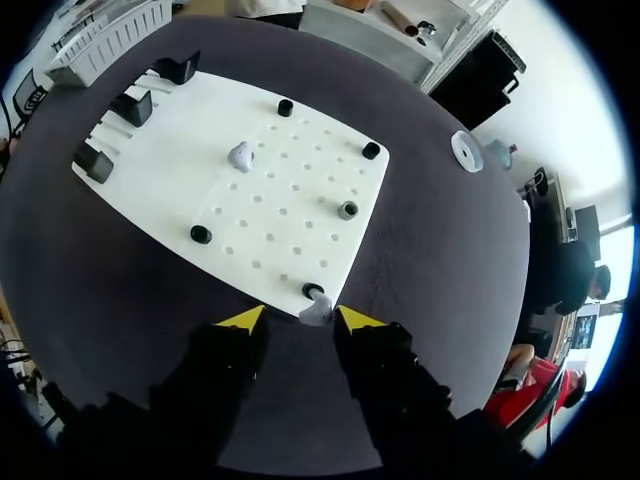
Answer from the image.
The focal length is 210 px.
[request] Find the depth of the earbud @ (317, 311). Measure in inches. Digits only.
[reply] 3.9
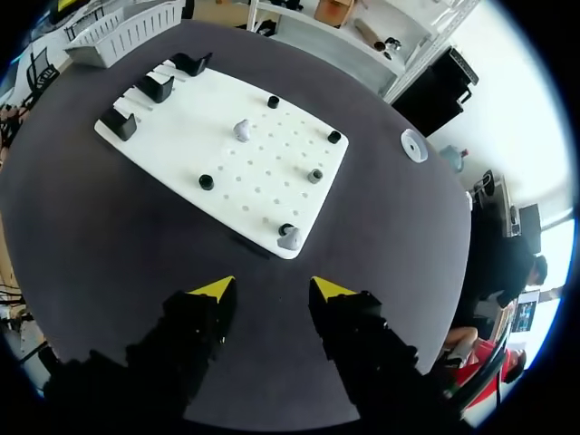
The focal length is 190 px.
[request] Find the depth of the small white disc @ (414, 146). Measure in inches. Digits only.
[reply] 10.3
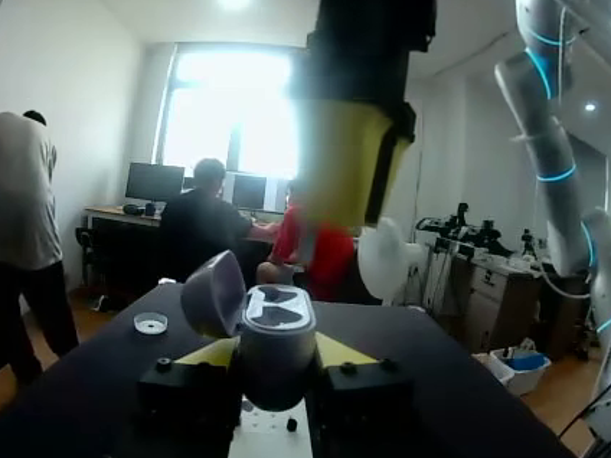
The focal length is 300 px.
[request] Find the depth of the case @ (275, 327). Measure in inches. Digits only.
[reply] 3.6
